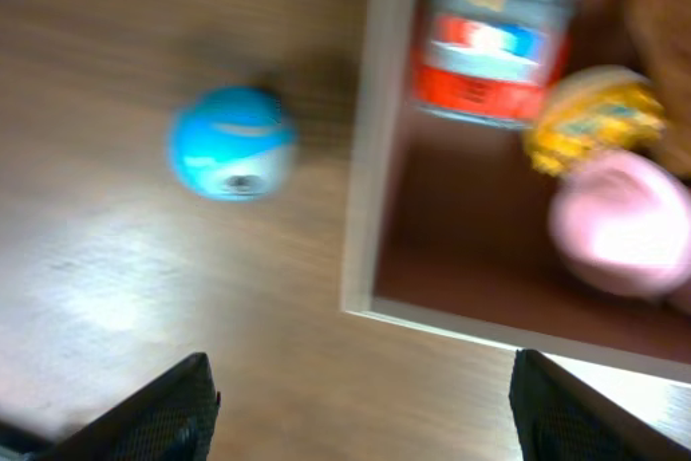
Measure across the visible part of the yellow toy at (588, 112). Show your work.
Actual span ≈ 3.4 cm
Opposite edges: (575, 73), (601, 149)
Apparent span = √((601 − 575)² + (149 − 73)²) = 80 px
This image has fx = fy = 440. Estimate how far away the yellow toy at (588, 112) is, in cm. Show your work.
Distance from the camera = focal length × actual span / apparent span = 440 × 3.4 / 80 = 18.7 cm
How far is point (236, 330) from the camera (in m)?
0.302
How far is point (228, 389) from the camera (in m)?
0.318
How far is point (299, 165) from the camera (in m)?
0.259
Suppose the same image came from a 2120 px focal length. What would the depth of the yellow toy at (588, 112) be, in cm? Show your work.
Distance from the camera = focal length × actual span / apparent span = 2120 × 3.4 / 80 = 90.1 cm
